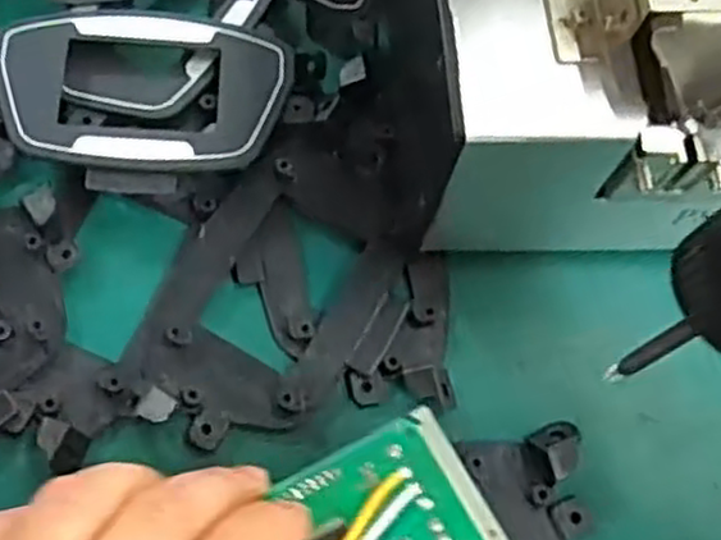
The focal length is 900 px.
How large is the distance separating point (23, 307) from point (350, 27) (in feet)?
0.515

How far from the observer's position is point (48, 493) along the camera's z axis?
0.671ft

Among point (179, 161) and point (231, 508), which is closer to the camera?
point (231, 508)

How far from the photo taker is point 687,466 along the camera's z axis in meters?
0.297

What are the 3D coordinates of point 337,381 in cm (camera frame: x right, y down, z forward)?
(-0.8, 3.5, 28.7)

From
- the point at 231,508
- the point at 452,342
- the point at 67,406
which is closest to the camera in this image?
the point at 231,508

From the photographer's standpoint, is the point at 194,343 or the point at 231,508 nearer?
the point at 231,508

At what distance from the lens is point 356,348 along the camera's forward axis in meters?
0.290

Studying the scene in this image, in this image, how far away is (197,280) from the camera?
0.961 feet

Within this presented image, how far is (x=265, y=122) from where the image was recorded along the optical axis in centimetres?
30.5

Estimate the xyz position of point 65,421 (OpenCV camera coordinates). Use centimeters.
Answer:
(-9.0, 4.6, 26.9)

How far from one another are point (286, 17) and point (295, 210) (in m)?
0.086

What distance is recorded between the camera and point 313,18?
33.8cm

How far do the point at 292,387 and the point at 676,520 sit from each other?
0.122 meters

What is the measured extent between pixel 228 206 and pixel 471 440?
4.28 inches

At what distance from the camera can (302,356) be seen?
288mm

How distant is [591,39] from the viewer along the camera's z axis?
0.817ft

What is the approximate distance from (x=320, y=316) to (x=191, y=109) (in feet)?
0.286

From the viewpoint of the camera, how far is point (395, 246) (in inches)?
12.14

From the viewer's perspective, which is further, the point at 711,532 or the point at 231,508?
the point at 711,532

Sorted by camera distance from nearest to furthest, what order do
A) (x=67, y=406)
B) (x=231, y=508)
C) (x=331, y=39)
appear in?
(x=231, y=508) < (x=67, y=406) < (x=331, y=39)

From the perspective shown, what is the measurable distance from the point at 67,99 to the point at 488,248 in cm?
15.3

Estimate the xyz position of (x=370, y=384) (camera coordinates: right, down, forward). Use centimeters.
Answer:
(0.3, 3.6, 28.8)
